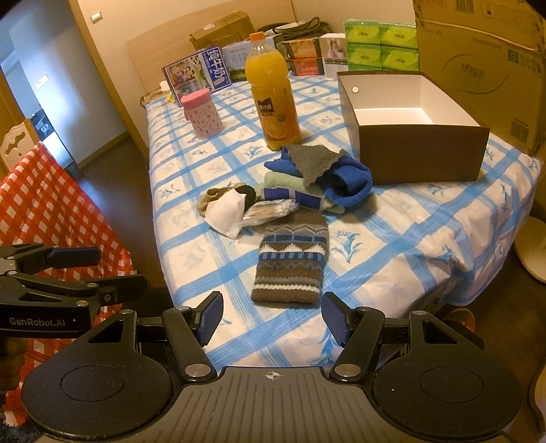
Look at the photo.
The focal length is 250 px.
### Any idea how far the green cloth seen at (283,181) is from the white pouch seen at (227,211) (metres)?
0.10 m

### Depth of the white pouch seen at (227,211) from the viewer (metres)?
0.40 m

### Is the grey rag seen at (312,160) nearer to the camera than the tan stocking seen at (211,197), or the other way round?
The grey rag

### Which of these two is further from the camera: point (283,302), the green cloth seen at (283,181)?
The green cloth seen at (283,181)

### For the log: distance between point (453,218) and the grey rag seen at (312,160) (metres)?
0.24 m

